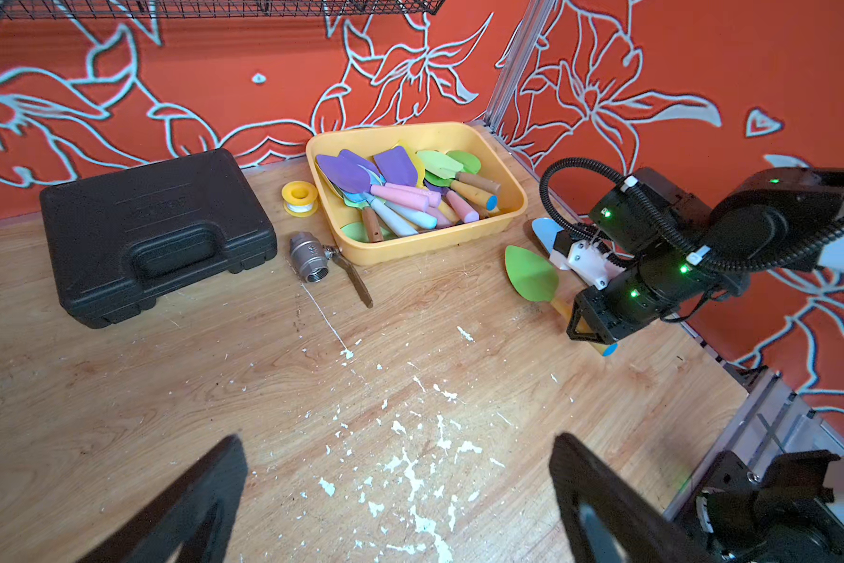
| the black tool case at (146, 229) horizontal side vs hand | Left. |
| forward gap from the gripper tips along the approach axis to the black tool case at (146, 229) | 12 in. |
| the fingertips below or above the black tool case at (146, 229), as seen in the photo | Below. |
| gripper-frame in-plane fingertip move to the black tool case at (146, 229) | Left 12 in, down 2 in. |
